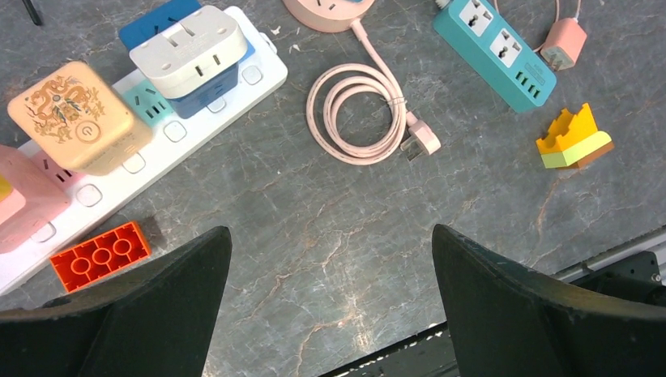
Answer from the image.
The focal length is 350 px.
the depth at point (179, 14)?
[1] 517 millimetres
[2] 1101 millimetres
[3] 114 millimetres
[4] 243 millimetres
[4] 243 millimetres

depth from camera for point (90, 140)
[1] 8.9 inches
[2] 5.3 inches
[1] 8.9 inches

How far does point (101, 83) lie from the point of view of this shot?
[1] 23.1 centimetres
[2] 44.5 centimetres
[1] 23.1 centimetres

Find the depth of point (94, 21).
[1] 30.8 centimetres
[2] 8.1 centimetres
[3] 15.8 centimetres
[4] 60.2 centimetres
[1] 30.8 centimetres

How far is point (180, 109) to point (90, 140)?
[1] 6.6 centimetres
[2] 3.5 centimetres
[1] 6.6 centimetres

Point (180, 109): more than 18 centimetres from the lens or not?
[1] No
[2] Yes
[2] Yes

